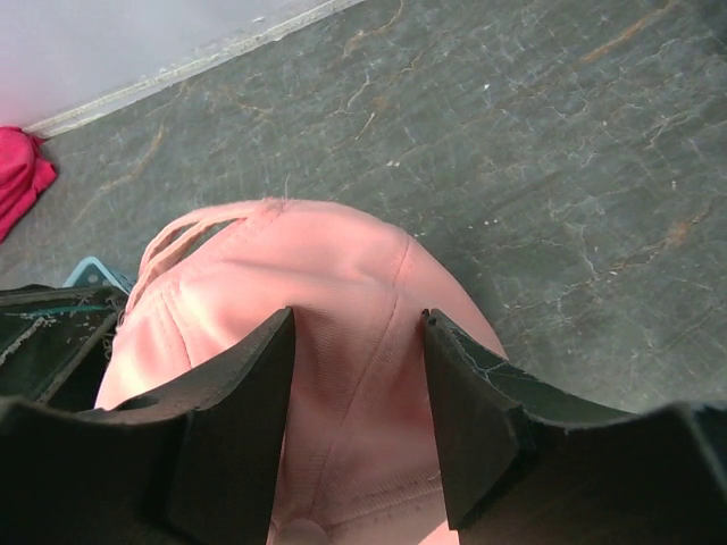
Check the distance from my fingertips to the pink cap at column 359, row 483. Use a full sentence. -> The gap between the jaw tips and the pink cap at column 359, row 483 is about 0.053 metres.
